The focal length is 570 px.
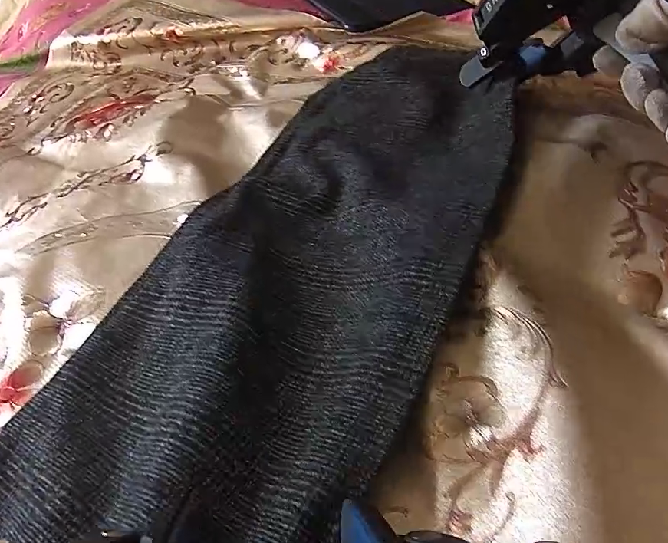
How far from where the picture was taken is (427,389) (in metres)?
0.20

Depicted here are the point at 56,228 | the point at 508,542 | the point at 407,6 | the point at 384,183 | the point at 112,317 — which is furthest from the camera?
the point at 407,6

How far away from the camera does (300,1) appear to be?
632 mm

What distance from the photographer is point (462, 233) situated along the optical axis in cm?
25.8

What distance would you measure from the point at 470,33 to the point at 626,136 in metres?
0.25

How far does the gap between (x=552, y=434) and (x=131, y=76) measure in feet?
2.10

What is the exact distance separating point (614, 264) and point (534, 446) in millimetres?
124

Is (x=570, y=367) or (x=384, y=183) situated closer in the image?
(x=570, y=367)

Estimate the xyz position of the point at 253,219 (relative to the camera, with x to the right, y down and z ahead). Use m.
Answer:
(-0.043, -0.028, 0.307)

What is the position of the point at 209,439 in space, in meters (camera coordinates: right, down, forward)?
(-0.042, 0.057, 0.187)

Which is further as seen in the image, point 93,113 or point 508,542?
point 93,113

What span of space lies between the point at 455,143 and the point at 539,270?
0.381 feet

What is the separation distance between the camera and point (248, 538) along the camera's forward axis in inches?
6.20

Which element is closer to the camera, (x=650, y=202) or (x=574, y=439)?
(x=574, y=439)

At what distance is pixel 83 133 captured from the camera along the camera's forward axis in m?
0.54

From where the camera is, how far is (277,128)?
0.43m

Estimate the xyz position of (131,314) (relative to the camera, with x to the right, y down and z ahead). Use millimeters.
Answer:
(-97, 19, 265)

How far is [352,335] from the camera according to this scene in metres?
0.22

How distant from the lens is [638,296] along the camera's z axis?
233mm

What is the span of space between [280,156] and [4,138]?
0.41m

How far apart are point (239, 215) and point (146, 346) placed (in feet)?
0.32

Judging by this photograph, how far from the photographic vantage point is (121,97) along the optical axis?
0.60 m

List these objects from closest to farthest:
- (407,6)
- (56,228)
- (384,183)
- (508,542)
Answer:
(508,542) < (384,183) < (56,228) < (407,6)
